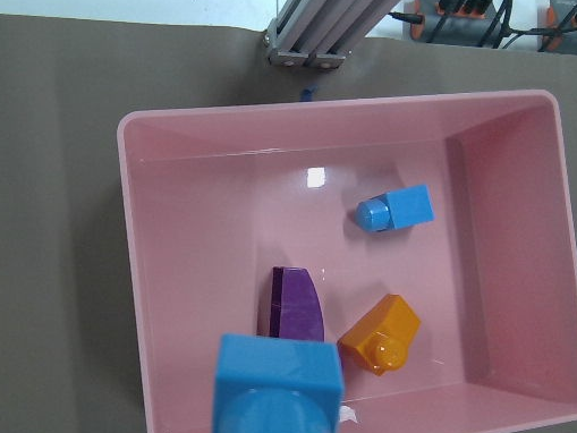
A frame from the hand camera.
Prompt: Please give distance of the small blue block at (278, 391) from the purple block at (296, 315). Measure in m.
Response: 0.275

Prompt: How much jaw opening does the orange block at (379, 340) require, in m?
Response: 0.065

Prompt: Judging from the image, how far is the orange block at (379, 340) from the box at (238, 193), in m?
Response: 0.164

